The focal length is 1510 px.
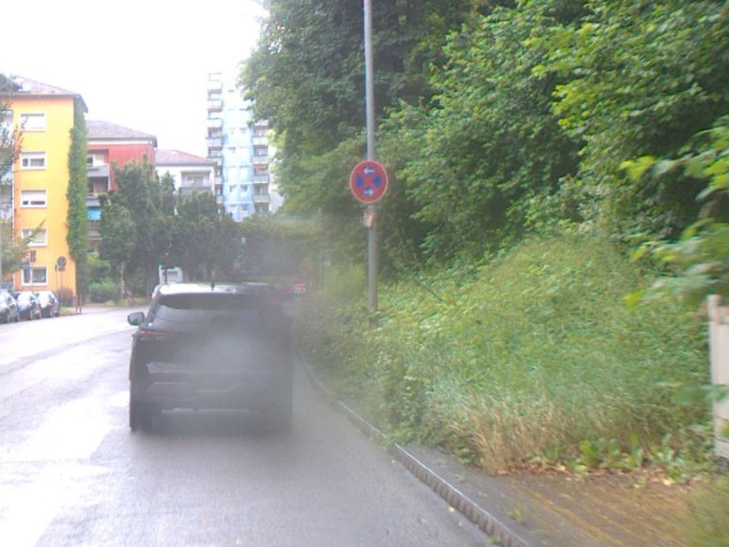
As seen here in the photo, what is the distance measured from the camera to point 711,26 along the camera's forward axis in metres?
16.8

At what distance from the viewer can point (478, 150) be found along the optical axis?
26973mm

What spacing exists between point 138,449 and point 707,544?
30.5ft

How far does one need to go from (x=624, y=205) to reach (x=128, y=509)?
31.9ft

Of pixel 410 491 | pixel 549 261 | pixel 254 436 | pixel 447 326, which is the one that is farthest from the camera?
pixel 549 261

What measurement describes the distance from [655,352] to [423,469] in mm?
2165

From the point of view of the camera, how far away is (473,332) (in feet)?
57.9

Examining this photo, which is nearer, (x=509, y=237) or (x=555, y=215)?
(x=555, y=215)

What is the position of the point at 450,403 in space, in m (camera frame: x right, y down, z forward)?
(0.77, 1.12, 13.80)

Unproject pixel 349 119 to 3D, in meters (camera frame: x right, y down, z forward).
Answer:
(-0.38, -3.48, 36.13)

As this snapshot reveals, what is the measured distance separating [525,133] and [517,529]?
59.9ft

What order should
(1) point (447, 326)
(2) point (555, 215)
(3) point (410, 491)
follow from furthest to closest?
(2) point (555, 215), (1) point (447, 326), (3) point (410, 491)

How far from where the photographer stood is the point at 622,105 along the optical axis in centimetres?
1711

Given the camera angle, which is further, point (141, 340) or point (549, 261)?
point (549, 261)

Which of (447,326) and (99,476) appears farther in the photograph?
(447,326)

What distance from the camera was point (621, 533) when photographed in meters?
9.22

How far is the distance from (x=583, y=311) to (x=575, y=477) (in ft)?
18.0

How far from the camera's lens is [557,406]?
12499mm

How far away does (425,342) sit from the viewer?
1832cm

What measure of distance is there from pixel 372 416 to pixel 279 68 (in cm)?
2190

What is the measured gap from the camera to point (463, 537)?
9918mm

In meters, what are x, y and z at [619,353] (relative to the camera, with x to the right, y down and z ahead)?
(2.28, 0.68, 13.93)

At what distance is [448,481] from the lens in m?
12.0
